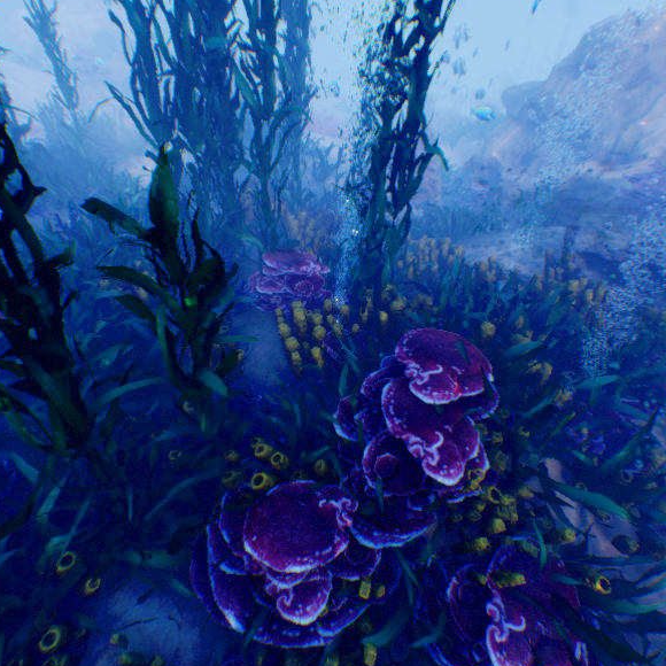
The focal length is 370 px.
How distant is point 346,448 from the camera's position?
148 inches

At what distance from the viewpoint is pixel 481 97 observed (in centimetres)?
1315

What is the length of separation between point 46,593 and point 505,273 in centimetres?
723

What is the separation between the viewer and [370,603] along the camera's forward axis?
3065 millimetres

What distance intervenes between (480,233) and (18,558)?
1070cm

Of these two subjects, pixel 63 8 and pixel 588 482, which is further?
pixel 63 8

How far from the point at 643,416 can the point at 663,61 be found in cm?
1171

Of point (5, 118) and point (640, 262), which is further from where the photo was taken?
point (640, 262)

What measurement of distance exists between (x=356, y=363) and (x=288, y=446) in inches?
47.8

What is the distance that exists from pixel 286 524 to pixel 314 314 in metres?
3.12

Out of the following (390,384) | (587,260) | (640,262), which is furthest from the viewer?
(587,260)

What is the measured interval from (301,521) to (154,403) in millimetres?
2351

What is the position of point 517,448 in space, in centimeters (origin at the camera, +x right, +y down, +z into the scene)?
(174, 109, 347)

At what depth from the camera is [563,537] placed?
3.12 meters

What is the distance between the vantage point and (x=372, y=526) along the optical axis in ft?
9.75

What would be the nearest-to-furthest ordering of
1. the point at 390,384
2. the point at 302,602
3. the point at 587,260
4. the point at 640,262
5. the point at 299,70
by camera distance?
the point at 302,602 < the point at 390,384 < the point at 640,262 < the point at 587,260 < the point at 299,70

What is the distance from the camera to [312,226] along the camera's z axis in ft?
27.2

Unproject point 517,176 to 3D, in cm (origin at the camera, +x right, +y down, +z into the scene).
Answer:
(649, -552, 1285)

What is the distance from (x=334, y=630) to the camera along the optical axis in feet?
9.71

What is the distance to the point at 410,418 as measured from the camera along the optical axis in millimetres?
3108

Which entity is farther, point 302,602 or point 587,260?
point 587,260

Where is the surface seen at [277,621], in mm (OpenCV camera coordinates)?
(-456, 2370, 3034)

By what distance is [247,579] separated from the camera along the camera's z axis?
3247 mm
